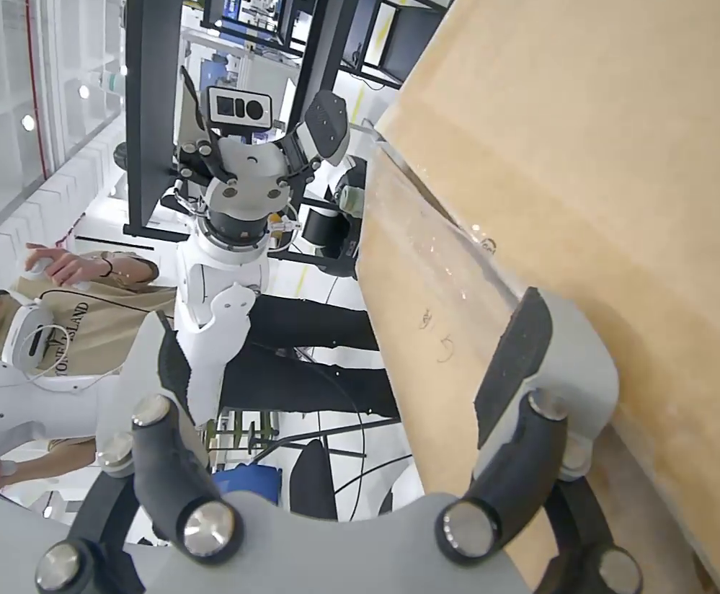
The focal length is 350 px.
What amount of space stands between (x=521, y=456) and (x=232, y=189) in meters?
0.283

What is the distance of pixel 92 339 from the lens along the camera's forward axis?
782 millimetres

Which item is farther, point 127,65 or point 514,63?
point 127,65

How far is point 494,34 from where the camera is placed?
0.164m

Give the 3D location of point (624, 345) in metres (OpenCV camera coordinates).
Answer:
(0.075, 0.014, 0.098)

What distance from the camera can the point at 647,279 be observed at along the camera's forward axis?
0.095m

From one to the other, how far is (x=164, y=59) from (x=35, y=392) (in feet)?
2.055

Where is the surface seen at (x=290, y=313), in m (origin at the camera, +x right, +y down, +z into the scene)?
(-0.183, 0.049, 0.929)

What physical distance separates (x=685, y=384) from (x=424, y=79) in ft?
0.708

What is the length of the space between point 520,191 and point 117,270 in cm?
100.3

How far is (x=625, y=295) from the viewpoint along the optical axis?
0.326 ft

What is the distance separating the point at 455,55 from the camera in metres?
0.193

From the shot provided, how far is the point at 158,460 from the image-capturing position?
0.069 metres

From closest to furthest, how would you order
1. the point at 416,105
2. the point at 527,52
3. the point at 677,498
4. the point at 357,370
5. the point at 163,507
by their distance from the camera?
1. the point at 163,507
2. the point at 677,498
3. the point at 527,52
4. the point at 416,105
5. the point at 357,370

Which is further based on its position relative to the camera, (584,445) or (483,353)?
(483,353)

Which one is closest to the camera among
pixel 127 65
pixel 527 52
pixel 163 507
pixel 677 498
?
pixel 163 507

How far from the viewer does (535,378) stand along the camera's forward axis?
7.7cm

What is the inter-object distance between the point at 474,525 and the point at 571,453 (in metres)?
0.033

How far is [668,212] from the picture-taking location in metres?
0.091

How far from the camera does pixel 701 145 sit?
85mm

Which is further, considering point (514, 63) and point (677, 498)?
point (514, 63)

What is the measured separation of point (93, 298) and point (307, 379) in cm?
55.2

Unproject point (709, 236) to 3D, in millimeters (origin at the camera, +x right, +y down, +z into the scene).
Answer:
(89, -15, 83)
